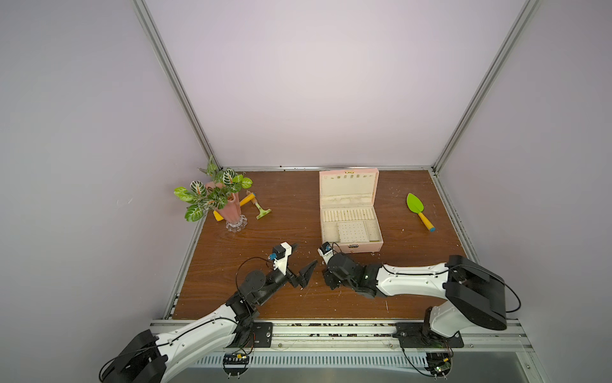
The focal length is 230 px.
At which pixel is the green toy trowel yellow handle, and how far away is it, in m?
(414, 204), 1.091 m
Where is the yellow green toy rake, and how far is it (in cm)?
(262, 212), 105.6 cm
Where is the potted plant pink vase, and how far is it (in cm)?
(220, 194), 87.4 cm
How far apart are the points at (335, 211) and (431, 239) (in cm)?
42.2
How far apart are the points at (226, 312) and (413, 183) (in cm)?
100.5
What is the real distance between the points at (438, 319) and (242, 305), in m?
0.523
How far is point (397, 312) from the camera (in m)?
0.796
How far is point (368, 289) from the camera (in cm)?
61.1
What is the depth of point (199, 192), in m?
0.805
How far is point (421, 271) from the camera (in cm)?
51.8
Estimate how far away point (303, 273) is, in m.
0.671
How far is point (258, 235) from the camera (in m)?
0.996
